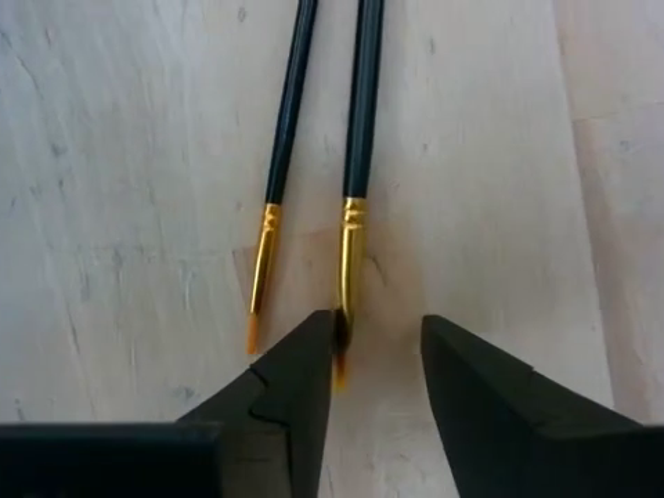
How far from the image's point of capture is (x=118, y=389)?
4.23 inches

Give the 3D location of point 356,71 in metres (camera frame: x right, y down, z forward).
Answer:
(0.006, -0.041, 0.102)

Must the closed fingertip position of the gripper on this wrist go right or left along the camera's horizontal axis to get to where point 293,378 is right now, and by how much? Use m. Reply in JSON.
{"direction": "left", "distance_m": 0.017}

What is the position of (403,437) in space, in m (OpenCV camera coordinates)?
(0.018, 0.048, 0.112)

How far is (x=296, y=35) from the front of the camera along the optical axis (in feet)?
0.329

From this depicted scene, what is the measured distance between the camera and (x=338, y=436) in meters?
0.111

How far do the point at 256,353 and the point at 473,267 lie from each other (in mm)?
57

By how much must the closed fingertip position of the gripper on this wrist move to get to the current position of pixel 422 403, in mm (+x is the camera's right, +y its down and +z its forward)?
(11, 19, 3)

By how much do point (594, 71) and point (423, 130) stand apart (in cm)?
4.4

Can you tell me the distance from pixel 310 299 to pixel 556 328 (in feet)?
0.205

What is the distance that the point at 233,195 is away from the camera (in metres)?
0.105

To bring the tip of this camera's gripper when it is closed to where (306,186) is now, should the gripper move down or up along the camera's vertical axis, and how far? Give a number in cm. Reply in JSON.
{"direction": "up", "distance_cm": 3.5}

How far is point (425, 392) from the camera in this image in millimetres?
112

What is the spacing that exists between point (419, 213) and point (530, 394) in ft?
0.171

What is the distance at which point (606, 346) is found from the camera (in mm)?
113

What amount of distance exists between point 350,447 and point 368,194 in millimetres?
63

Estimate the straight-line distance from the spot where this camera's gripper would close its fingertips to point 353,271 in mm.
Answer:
16

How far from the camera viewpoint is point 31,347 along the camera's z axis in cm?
10.5

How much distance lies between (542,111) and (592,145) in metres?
0.015

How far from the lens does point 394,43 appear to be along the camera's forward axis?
103 millimetres

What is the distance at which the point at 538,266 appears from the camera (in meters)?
0.110

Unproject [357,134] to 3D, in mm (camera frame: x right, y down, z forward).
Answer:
(6, -26, 103)
